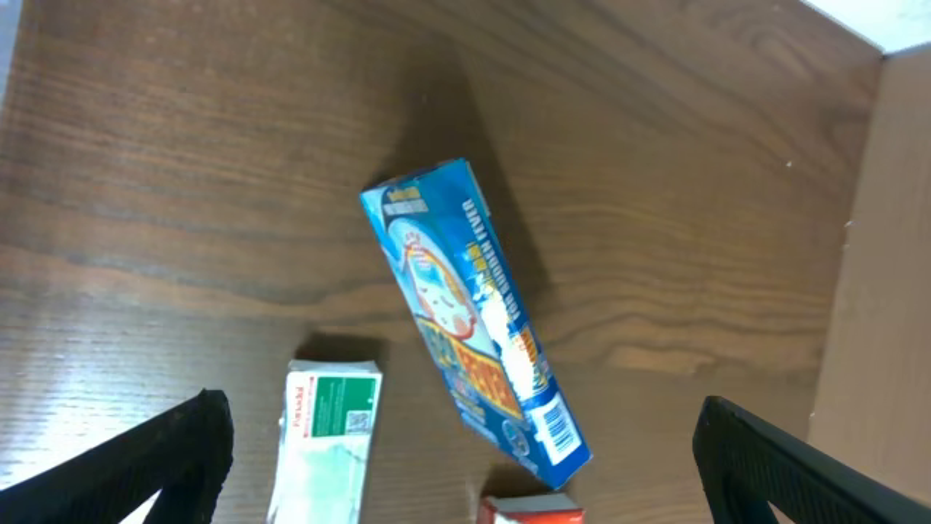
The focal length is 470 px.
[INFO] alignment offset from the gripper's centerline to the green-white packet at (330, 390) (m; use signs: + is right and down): -0.074, 0.105
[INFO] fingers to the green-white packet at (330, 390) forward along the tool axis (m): 0.137
